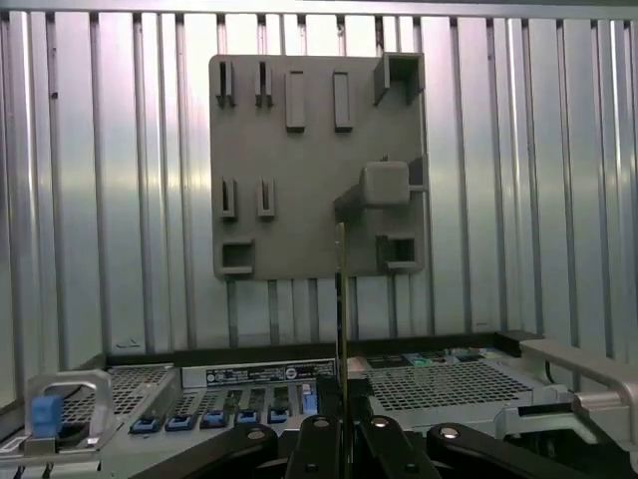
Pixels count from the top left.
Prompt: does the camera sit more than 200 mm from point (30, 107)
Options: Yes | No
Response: Yes

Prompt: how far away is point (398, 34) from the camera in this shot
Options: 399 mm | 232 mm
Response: 399 mm

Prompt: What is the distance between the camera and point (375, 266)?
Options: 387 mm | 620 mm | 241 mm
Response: 387 mm

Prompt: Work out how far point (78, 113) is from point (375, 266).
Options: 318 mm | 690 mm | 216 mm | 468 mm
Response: 318 mm

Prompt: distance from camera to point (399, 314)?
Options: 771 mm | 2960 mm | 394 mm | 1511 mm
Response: 394 mm

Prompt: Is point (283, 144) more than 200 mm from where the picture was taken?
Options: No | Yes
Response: Yes

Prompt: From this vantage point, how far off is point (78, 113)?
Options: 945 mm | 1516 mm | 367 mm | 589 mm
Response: 367 mm

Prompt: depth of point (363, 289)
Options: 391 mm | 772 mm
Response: 391 mm

